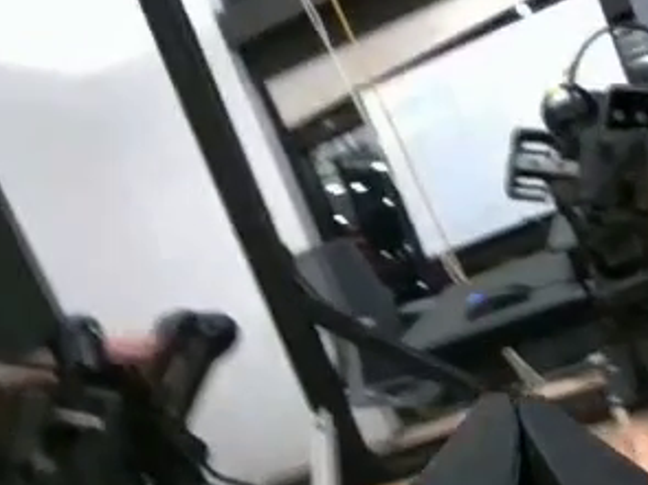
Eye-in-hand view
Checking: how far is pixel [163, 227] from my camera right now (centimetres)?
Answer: About 331.0 cm from the camera.
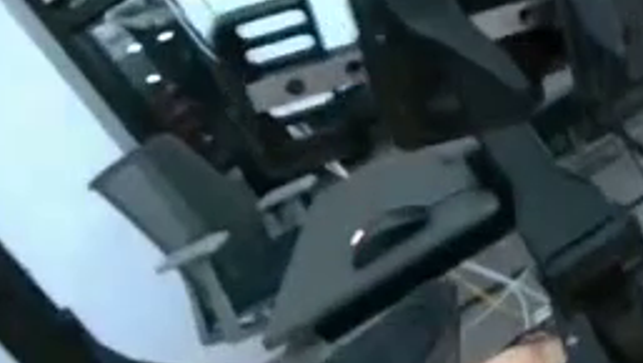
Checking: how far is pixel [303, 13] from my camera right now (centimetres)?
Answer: About 28.9 cm from the camera.
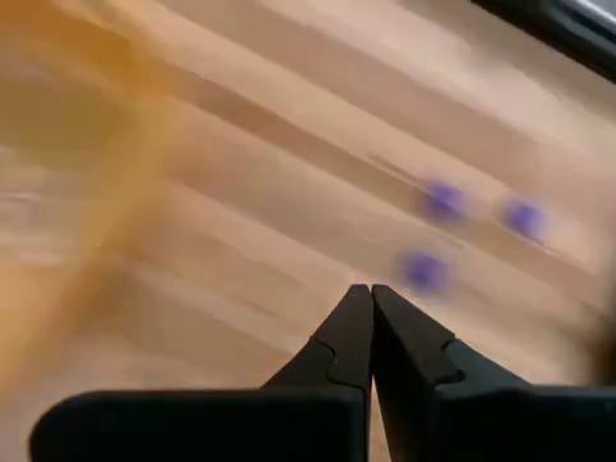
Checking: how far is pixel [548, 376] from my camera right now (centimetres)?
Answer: About 24.5 cm from the camera.
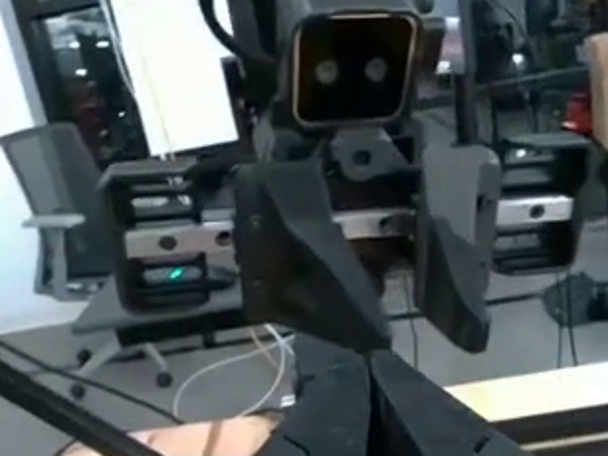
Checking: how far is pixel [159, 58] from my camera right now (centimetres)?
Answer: About 300.5 cm from the camera.
